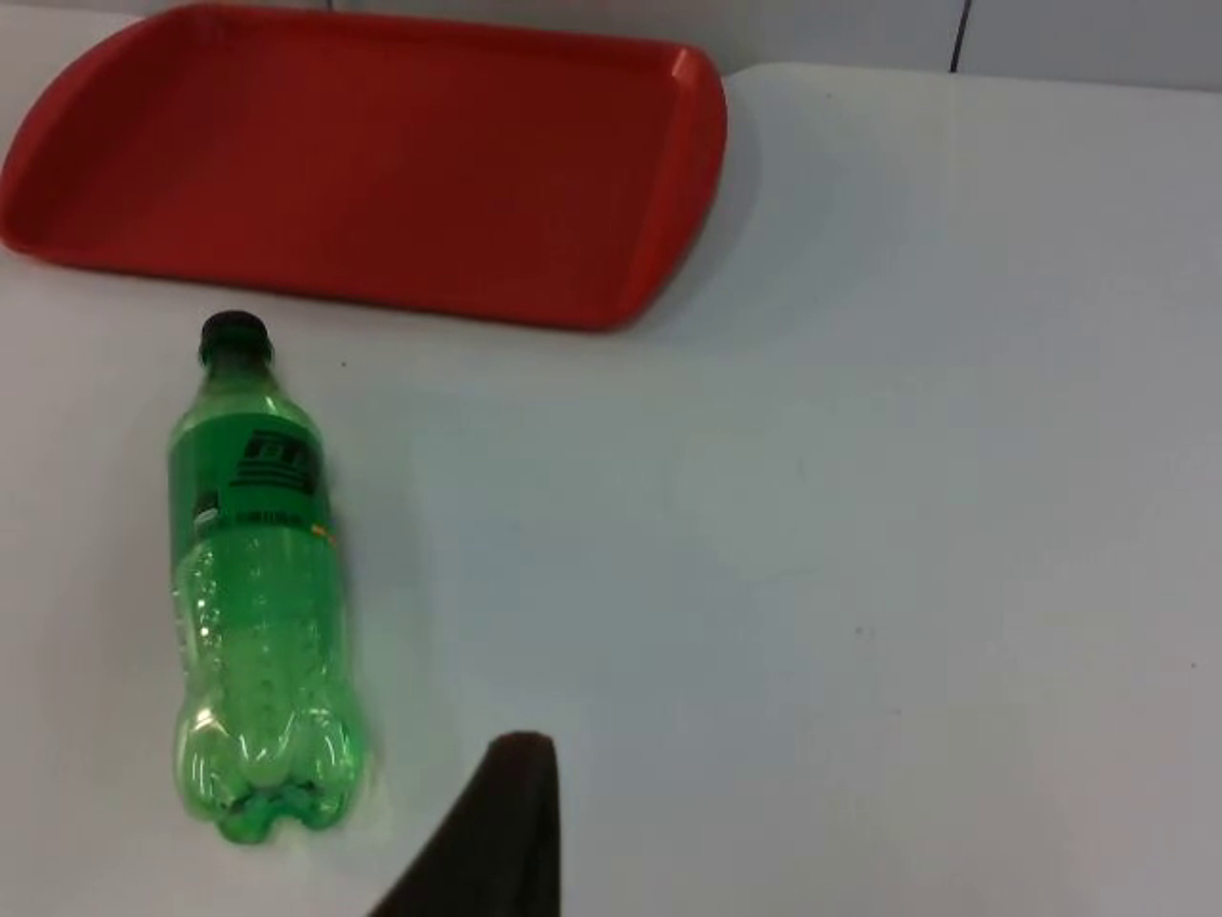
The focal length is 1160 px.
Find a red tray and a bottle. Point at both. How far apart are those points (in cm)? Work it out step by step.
Red tray: at (409, 163), depth ≈ 66.2 cm
Bottle: at (270, 746), depth ≈ 38.5 cm
Offset across the image ≈ 27.0 cm
Depth offset = 66.2 - 38.5 = 27.7 cm
Straight-line distance = √(offset across the image² + depth offset²) = √(27.0² + 27.7²) = 38.7 cm
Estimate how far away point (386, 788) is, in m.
0.423
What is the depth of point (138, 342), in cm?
57.5
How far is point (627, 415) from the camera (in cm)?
54.0
